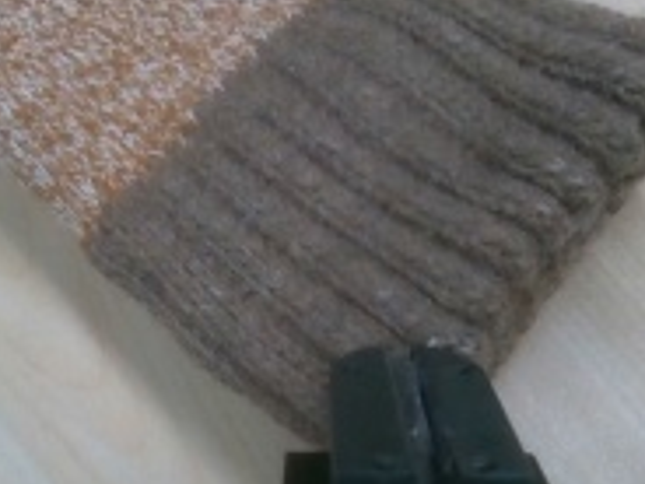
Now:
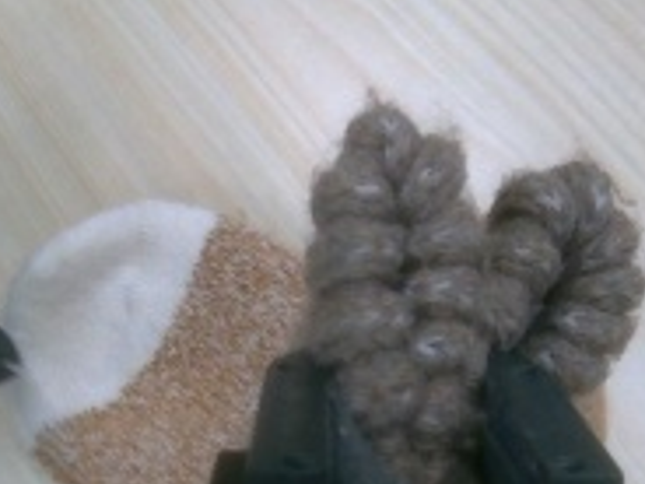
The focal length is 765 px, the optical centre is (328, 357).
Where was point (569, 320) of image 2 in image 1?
moved
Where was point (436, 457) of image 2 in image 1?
moved
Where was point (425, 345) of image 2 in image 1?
moved
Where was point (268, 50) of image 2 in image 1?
out of view
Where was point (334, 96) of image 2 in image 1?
out of view
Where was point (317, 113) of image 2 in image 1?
out of view
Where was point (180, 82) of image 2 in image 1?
out of view
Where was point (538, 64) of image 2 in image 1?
out of view
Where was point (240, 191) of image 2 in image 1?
out of view
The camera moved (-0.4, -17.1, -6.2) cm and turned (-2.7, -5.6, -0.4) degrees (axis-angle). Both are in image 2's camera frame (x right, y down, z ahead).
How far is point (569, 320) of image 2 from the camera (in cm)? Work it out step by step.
Same point in image 1: it moved, so can't triangulate
Depth by eye ≈ 12.1 cm
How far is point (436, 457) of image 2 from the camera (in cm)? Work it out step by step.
Same point in image 1: it moved, so can't triangulate
Depth by eye ≈ 9.4 cm
